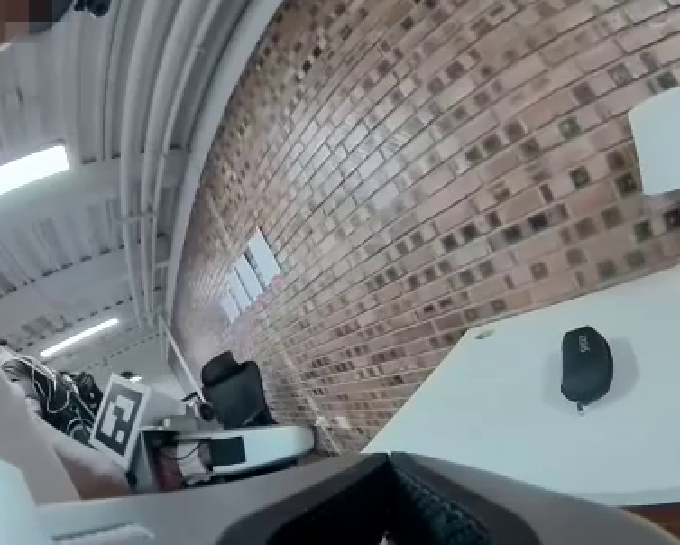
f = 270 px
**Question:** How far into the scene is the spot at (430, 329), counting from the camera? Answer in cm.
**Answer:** approximately 93.4 centimeters

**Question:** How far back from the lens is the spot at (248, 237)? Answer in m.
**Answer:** approximately 1.723 meters

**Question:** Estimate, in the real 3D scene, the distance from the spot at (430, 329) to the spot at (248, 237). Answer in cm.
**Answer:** approximately 126.9 centimeters

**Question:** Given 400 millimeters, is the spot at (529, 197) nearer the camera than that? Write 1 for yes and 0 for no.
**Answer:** 0

